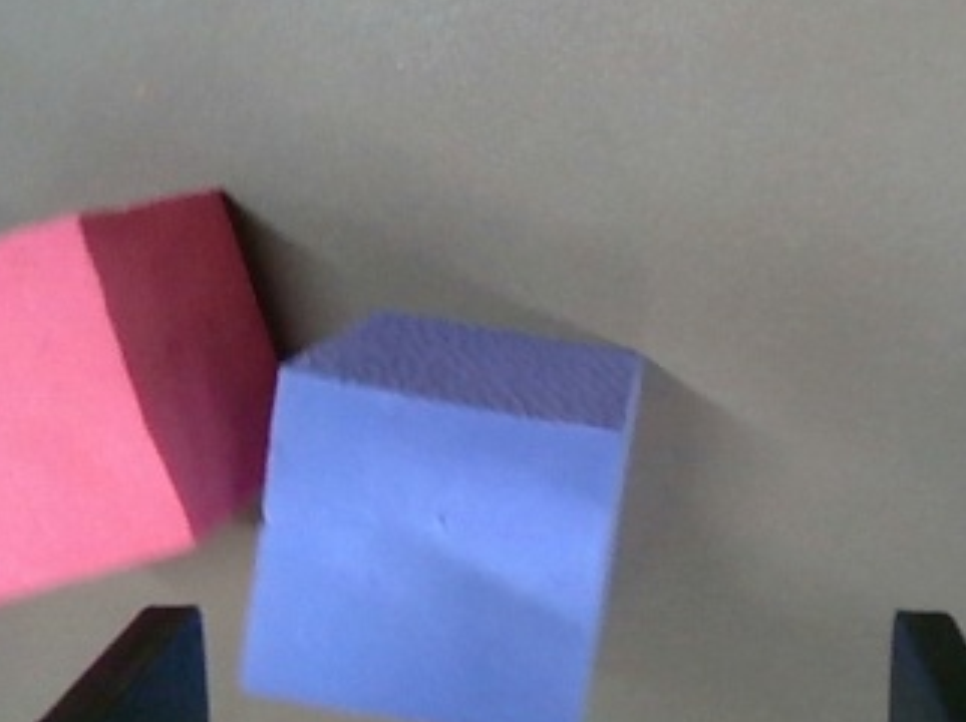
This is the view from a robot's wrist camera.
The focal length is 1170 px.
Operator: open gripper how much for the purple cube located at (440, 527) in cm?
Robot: 6.1
